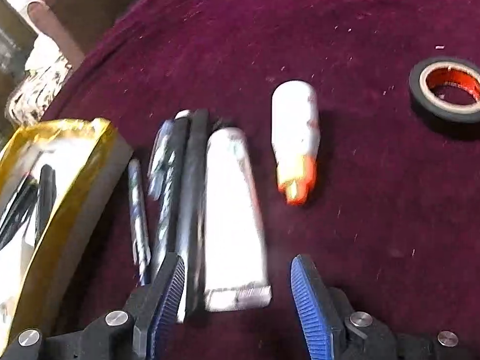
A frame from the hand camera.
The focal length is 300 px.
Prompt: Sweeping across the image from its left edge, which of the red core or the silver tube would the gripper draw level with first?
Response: the silver tube

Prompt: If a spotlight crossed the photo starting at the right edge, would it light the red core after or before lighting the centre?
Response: before

